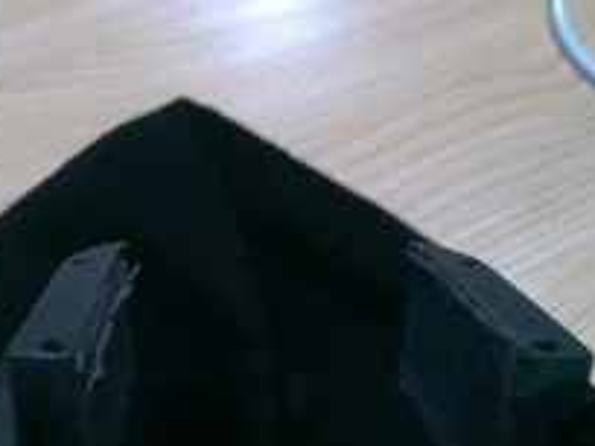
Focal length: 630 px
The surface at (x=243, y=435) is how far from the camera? 6.9 inches
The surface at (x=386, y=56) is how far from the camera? 11.5 inches
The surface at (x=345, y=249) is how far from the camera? 8.6 inches
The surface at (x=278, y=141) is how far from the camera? 10.1 inches
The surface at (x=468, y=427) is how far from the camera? 3.4 inches
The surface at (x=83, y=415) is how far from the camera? 2.8 inches
